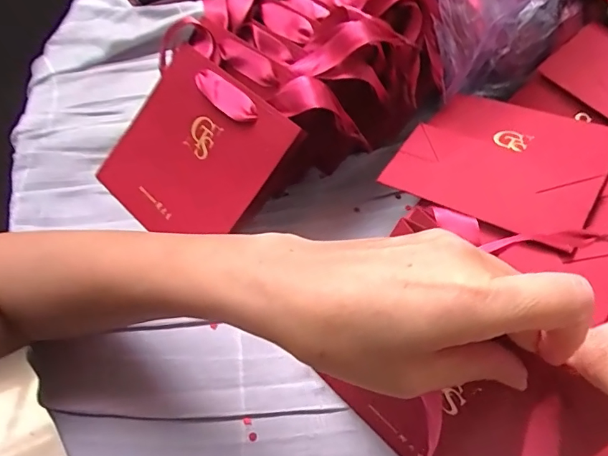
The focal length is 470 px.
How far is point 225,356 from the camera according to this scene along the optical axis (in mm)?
326

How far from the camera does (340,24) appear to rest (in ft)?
1.153

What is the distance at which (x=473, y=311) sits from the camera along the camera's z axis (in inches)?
6.21

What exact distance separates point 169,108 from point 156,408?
225 mm

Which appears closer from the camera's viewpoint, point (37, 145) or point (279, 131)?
point (279, 131)

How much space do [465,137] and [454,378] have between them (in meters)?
0.243

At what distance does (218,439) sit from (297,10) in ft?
1.078

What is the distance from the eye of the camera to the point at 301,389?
0.314 meters

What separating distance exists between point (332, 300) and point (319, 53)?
0.798ft

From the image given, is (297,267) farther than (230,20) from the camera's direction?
No

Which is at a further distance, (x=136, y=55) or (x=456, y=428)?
(x=136, y=55)

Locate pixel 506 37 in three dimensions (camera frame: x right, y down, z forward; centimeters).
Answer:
(18.4, -17.3, 42.9)

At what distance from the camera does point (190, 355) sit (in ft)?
1.069

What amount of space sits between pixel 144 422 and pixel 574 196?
0.321 metres

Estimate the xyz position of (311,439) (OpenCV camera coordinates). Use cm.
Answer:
(0.5, 13.3, 29.9)

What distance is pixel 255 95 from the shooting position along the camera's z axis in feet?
1.159

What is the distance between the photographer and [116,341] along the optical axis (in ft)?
1.068

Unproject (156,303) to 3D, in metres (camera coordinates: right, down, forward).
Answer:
(-0.069, 0.035, 0.221)

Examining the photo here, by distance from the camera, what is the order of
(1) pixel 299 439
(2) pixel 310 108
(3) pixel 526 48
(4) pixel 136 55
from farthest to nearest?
1. (4) pixel 136 55
2. (3) pixel 526 48
3. (2) pixel 310 108
4. (1) pixel 299 439

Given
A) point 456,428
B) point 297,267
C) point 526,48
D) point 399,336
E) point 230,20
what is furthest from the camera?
point 526,48

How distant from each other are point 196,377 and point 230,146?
16.9 centimetres

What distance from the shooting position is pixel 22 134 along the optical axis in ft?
1.420

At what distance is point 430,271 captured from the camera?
17.0cm
